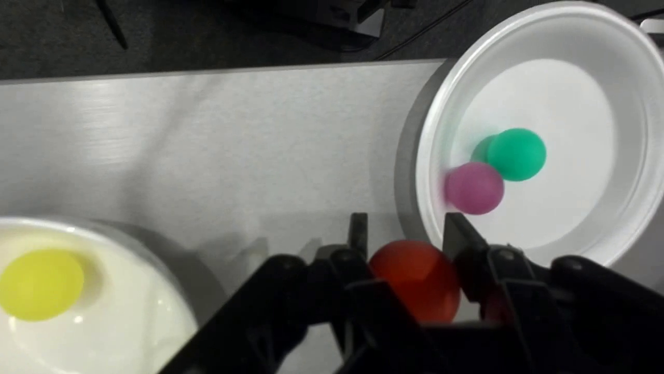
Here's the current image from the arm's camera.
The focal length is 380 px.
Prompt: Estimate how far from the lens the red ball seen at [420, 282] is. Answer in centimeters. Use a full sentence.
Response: From the viewpoint of this photo, the red ball seen at [420, 282] is 14.9 centimeters away.

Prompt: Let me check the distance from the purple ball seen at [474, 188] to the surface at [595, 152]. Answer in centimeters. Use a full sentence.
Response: Going straight from the purple ball seen at [474, 188] to the surface at [595, 152] covers 13.6 centimeters.

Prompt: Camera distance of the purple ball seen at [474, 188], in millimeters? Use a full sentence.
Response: Looking through the camera, the purple ball seen at [474, 188] is about 269 millimeters away.

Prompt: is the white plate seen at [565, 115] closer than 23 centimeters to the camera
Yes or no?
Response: no

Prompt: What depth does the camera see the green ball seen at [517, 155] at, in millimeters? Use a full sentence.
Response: Relative to the camera, the green ball seen at [517, 155] sits at a depth of 275 millimeters.

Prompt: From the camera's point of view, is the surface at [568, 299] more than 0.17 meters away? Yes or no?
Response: no

